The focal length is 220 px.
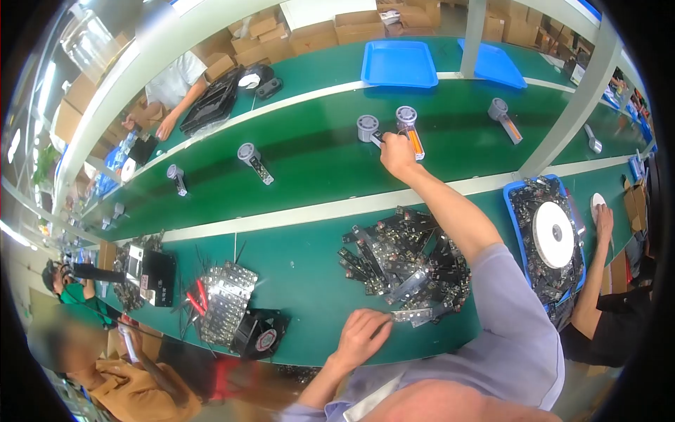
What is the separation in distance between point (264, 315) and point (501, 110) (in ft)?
2.790

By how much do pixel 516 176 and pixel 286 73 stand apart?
105.9 centimetres

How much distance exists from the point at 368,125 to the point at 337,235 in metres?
0.293

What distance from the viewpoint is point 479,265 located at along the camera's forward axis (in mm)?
266

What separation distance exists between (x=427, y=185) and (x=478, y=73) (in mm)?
601

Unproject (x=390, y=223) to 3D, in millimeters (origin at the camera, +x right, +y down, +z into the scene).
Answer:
(127, 36, 468)

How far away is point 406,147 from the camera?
0.435m

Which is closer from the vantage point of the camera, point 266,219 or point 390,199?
point 390,199

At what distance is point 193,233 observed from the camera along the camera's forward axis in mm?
589

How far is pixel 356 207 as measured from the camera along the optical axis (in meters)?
0.500

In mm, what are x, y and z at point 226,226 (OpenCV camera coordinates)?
(-312, 57, 579)

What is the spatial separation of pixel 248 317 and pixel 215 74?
2.880 m

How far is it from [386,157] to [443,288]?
1.020ft

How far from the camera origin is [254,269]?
20.09 inches

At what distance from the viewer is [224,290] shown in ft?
1.508

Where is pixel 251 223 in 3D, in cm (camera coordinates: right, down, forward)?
(-22.5, 4.5, 56.6)

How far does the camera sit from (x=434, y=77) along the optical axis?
1.915ft

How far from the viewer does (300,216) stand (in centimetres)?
53.8

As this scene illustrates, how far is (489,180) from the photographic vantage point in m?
0.449
